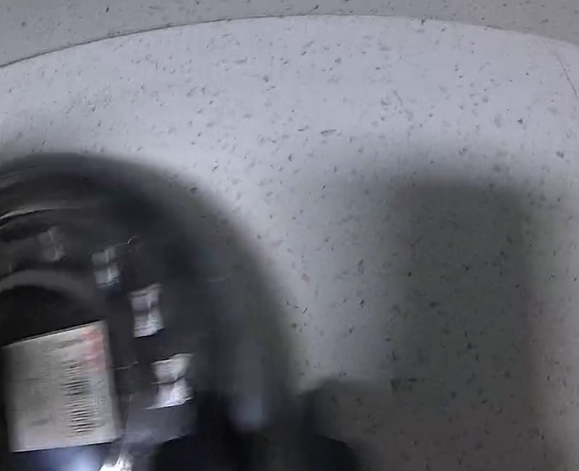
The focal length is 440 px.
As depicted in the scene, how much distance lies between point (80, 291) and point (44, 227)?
0.029 metres

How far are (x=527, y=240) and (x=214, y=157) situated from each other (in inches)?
4.20

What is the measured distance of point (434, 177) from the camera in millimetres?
140

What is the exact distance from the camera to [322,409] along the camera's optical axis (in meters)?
0.110

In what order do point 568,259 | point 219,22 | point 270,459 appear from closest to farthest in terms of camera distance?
point 270,459 < point 568,259 < point 219,22

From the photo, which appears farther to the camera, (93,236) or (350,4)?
(350,4)

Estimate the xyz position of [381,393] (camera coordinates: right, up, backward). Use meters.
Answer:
(0.025, -0.042, -0.112)

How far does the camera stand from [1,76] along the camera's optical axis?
0.168 m

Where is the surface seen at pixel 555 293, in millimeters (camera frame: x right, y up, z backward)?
(86, -16, -124)

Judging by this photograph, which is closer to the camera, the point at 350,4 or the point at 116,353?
the point at 116,353

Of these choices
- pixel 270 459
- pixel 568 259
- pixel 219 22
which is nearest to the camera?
pixel 270 459

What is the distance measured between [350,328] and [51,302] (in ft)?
0.318

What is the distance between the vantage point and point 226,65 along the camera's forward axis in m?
0.160

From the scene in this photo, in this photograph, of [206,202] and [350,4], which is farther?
[350,4]

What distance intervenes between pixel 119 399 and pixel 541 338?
0.130 meters

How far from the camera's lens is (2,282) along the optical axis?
134mm

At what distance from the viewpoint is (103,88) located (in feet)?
0.522

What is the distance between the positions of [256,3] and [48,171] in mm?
114

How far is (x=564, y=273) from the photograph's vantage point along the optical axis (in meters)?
0.127

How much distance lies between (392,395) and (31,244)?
128 millimetres

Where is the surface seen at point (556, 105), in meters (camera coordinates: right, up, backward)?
(0.112, 0.057, -0.156)

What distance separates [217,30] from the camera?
16.8 centimetres

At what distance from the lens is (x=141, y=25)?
0.183m
